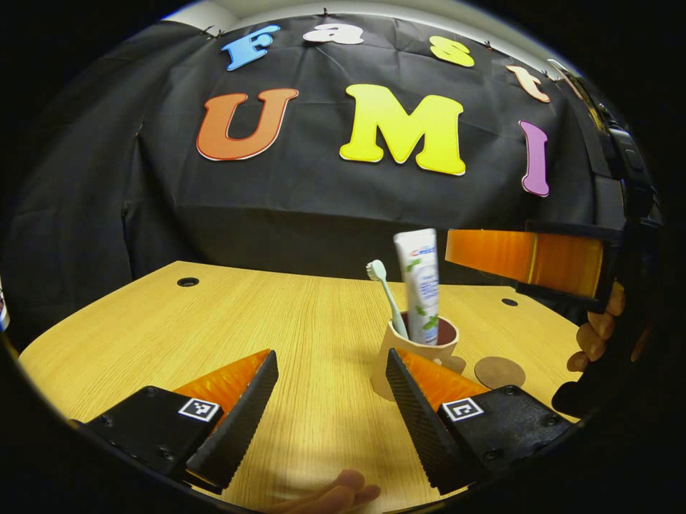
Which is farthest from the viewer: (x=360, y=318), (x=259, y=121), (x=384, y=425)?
(x=259, y=121)

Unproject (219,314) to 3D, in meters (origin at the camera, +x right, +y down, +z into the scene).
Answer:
(-0.209, 0.110, 0.334)

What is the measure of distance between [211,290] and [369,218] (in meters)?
0.41

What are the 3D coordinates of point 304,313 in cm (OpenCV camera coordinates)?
(-6.7, 11.2, 38.8)

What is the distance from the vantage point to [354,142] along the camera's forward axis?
50.9 cm

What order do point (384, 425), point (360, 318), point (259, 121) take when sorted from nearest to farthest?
point (384, 425) → point (360, 318) → point (259, 121)

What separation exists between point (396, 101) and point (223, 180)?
20.93 inches

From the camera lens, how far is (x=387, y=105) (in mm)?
481

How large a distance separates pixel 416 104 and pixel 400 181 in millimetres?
283

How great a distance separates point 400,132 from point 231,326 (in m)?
0.62

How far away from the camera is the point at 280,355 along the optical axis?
0.26m

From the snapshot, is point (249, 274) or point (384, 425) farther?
point (249, 274)

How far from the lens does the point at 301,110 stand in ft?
1.62

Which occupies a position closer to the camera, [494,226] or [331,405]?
[331,405]

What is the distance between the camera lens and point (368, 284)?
567 mm

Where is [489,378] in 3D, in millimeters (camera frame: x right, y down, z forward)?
(203, 186, 223)

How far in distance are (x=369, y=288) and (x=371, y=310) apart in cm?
11.6

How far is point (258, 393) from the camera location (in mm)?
94

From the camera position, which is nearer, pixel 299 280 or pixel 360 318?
pixel 360 318

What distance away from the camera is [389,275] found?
0.60 metres

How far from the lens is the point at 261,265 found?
0.58m

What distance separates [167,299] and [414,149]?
27.04 inches

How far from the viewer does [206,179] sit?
1.687 feet
